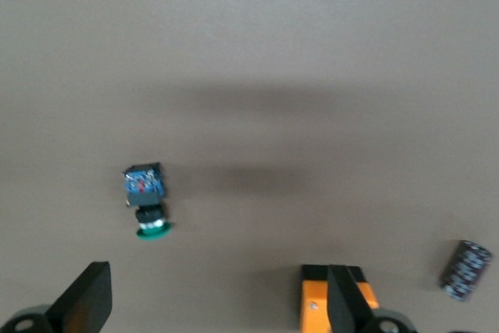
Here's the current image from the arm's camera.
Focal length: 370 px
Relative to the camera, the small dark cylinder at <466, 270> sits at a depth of 0.40 meters.
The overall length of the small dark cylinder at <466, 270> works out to 0.07 meters.
